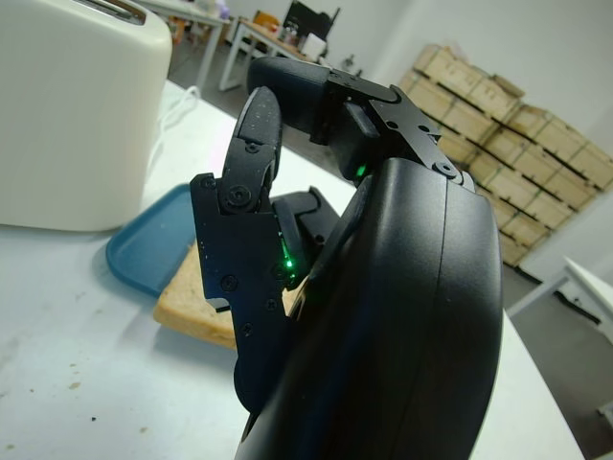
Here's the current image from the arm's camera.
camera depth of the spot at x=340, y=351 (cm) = 5.3
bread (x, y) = x=191, y=303
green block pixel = Can't see any green block.
